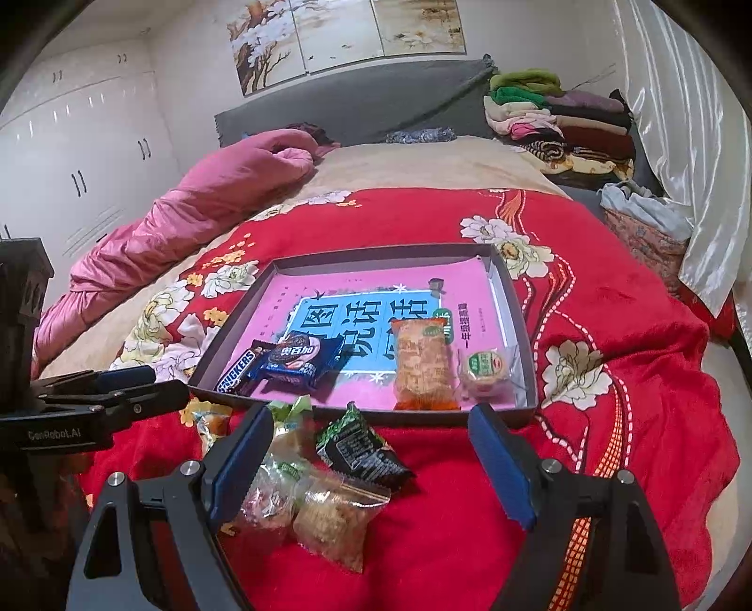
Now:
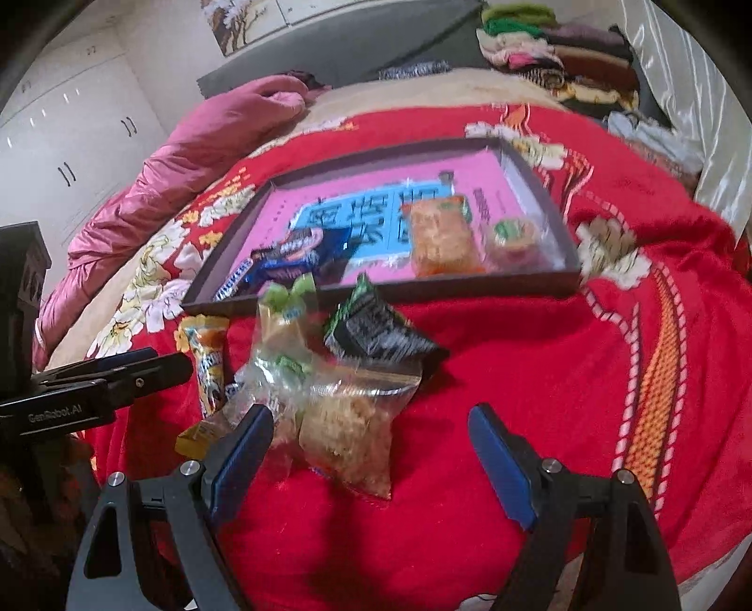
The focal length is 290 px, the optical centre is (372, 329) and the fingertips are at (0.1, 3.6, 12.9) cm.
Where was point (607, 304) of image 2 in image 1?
[558, 430]
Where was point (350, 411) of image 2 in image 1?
[335, 513]
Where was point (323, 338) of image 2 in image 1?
[316, 446]
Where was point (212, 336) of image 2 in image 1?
[217, 424]
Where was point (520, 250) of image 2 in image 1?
[488, 384]
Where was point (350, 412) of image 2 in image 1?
[335, 514]
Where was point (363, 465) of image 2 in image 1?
[342, 550]
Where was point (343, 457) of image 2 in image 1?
[328, 543]
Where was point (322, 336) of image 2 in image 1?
[314, 444]
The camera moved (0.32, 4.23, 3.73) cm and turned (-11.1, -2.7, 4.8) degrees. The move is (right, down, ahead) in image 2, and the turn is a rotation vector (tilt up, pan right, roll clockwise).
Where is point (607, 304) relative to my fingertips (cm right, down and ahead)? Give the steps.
Match in image 1: (558, 430)
Lens distortion: too large to triangulate
Depth ≈ 13.3 cm
Right of the camera ≈ 14.3 cm
Down from the camera ≈ -1.5 cm
From the fingertips = (right, down, depth) − fingertips = (14.3, -1.5, 13.3) − (0.1, 3.6, 12.9) = (14.2, -5.1, 0.4) cm
Between the fingers? no
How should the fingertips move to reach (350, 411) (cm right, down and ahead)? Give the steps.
Match in image 1: (335, 513)
Lens distortion: too large to triangulate
Depth ≈ 12.2 cm
Right of the camera ≈ -1.0 cm
Down from the camera ≈ 3.6 cm
From the fingertips = (right, down, depth) − fingertips = (-1.0, 3.6, 12.2) − (0.1, 3.6, 12.9) = (-1.1, 0.0, -0.7) cm
Between the fingers? yes
